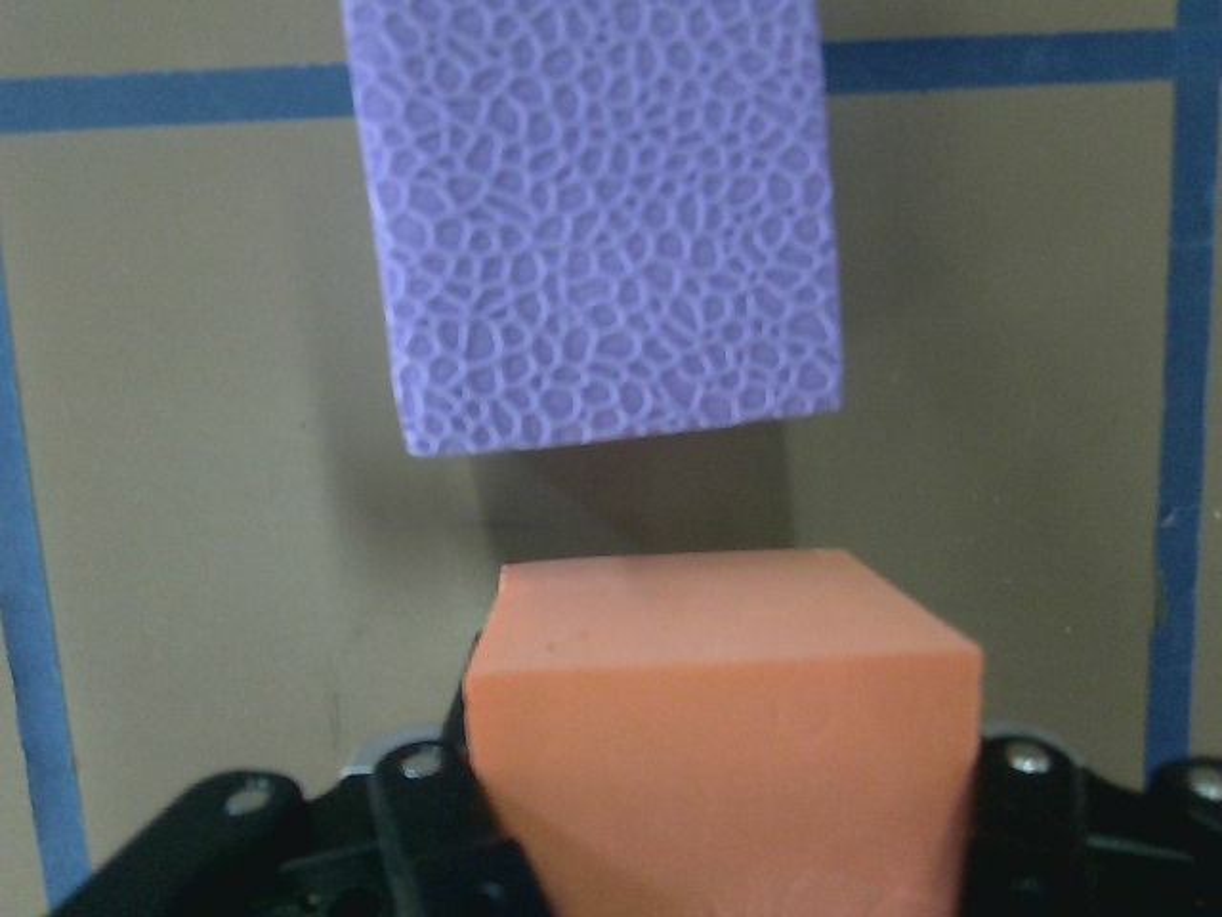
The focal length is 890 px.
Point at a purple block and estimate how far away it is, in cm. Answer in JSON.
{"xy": [613, 211], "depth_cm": 11.2}
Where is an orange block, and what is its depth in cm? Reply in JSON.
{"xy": [728, 725], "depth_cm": 10.8}
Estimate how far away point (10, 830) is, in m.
0.186
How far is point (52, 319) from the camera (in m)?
0.172
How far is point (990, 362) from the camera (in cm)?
18.4
